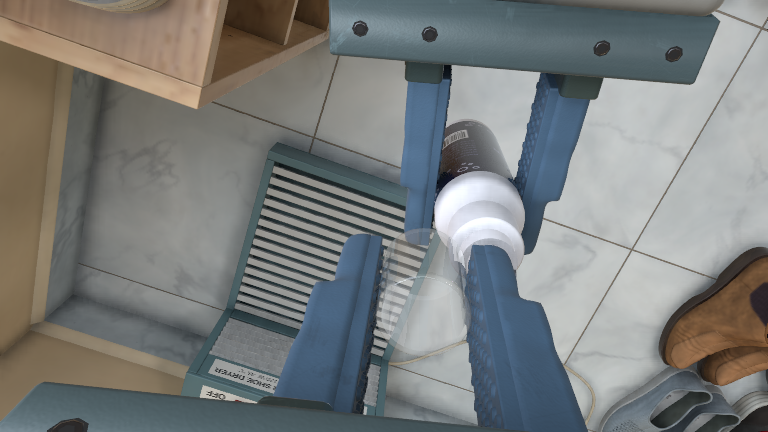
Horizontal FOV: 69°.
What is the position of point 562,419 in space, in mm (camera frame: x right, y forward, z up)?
(30, 94, -34)

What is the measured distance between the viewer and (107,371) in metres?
0.985

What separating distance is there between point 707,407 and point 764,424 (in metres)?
0.101

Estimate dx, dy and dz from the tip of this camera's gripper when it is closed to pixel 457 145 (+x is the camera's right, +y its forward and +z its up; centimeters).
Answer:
(2.0, 7.8, 4.6)

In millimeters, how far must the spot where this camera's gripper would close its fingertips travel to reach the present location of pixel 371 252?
21

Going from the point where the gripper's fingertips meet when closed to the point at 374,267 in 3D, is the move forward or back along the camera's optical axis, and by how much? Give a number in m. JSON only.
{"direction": "back", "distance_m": 0.022}

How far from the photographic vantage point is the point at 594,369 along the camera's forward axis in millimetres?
1100

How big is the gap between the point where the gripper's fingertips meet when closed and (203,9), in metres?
0.270

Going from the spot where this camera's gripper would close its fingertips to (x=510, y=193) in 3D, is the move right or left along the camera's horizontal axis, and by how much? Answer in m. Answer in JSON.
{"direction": "right", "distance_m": 0.033}

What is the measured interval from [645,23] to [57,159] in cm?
94.7

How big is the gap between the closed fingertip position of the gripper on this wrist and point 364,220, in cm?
78.2

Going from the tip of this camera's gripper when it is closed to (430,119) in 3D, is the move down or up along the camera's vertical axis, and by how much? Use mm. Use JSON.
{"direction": "up", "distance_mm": 50}

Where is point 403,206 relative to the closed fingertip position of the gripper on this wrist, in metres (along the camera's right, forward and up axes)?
(0.023, 0.819, 0.033)

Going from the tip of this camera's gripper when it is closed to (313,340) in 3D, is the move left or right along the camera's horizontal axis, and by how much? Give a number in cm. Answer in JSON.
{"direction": "left", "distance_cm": 2.6}

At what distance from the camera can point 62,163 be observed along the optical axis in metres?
0.902

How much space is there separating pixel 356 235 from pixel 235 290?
90.3 centimetres

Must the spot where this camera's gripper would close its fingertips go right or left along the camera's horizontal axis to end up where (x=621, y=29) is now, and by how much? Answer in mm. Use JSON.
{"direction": "right", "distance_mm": 56}

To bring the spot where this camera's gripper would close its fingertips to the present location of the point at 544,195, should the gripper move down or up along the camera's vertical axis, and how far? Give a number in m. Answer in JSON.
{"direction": "up", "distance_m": 0.024}

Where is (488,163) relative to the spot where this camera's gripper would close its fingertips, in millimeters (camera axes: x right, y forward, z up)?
(28, 51, 36)

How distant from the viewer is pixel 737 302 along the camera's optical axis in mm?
941
